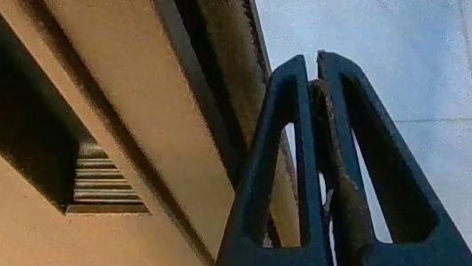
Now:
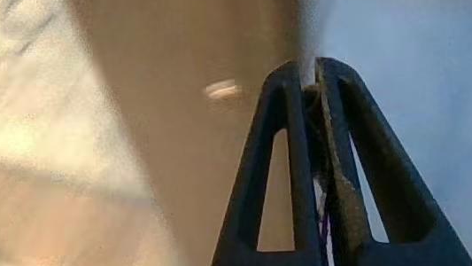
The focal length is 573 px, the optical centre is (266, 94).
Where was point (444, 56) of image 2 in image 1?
[359, 29]
